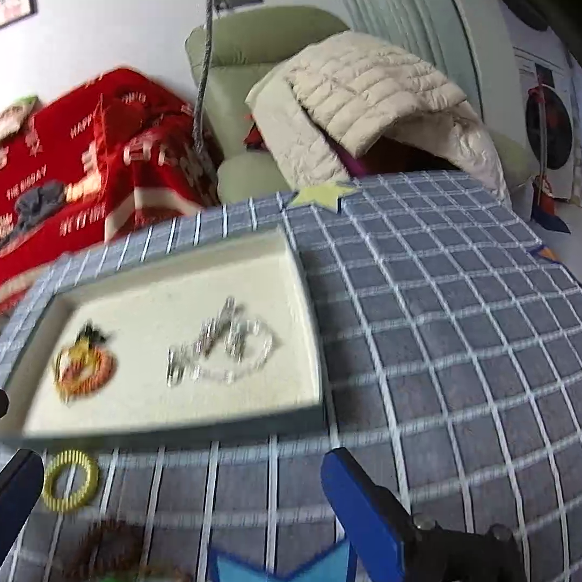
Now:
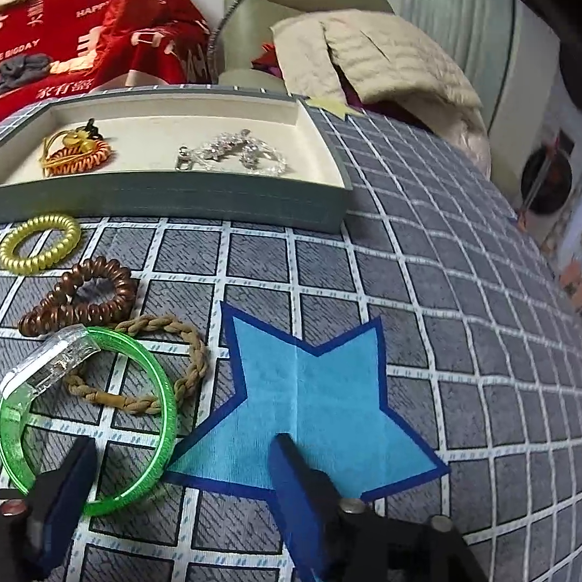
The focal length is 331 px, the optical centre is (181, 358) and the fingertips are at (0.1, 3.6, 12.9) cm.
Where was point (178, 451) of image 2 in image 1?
out of view
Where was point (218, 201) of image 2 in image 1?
[203, 431]
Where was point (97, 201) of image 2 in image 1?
[105, 439]
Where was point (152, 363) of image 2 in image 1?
out of view
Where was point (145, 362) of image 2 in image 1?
out of view
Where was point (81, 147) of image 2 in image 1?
[85, 361]
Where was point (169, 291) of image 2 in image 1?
[167, 537]
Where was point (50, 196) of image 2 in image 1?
[68, 436]
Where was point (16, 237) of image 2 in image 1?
[51, 474]
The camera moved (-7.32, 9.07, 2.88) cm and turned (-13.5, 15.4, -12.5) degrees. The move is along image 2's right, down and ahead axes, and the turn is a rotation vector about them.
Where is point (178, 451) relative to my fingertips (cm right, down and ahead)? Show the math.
Match in image 1: out of view, so can't triangulate
Depth ~ 12.7 cm
Right of the camera = (x - centre x) * depth / focal length = (178 - 181) * 12.7 / 331 = -0.1 cm
Down from the camera = (y - centre y) * depth / focal length = (451 - 358) * 12.7 / 331 = 3.6 cm
Offset = (right, down, depth) - fingertips = (-0.1, 3.6, 12.7) - (0.1, 3.6, 12.9) = (-0.2, 0.0, -0.2) cm
Between the fingers? yes
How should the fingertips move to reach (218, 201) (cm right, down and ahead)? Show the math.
Match in image 1: (203, 431)
Lens distortion: too large to triangulate
Depth ~ 18.1 cm
Right of the camera ~ 2.2 cm
Down from the camera ~ -9.4 cm
Offset = (right, down, depth) - fingertips = (2.2, -9.4, 18.1) - (0.1, 3.6, 12.9) = (2.1, -13.0, 5.2) cm
Between the fingers? no
